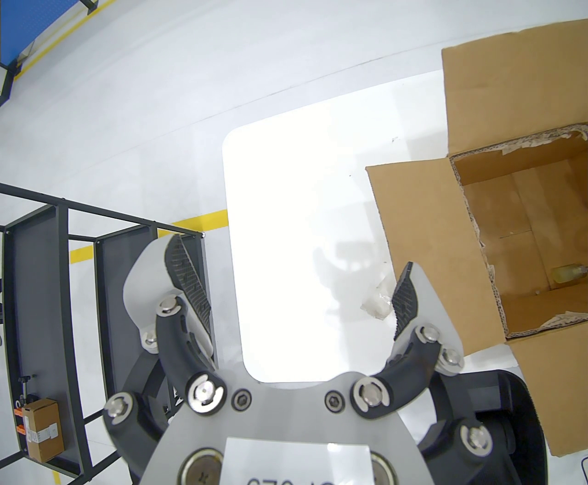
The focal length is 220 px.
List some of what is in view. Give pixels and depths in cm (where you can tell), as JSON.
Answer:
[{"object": "small yellowish bottle", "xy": [570, 273]}, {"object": "crumpled clear wrapper", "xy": [376, 300]}, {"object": "black rack", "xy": [41, 275]}, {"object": "small carton", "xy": [41, 429]}, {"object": "box", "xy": [431, 239], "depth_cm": 24.3}]

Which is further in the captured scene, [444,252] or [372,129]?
[372,129]

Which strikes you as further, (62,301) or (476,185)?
(62,301)

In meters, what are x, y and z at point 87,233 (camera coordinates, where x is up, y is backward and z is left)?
(0.095, -1.505, 1.420)

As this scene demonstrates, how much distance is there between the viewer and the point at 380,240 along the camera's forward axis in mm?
430

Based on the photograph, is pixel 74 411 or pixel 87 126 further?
pixel 87 126

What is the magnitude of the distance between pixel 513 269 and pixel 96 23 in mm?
3382

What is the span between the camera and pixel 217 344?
3.751 feet

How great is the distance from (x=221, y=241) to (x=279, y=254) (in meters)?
0.81

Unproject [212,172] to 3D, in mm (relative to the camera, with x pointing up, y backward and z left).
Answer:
(430, -1267, 421)

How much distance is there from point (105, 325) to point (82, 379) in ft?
2.71

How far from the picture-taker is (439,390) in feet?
0.26

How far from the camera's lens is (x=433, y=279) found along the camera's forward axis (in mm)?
235

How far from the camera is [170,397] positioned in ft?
2.74

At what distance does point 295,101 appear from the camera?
1.20m

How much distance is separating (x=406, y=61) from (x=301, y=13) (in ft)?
2.41

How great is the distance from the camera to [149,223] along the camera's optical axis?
900 mm

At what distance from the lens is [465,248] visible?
0.25 meters
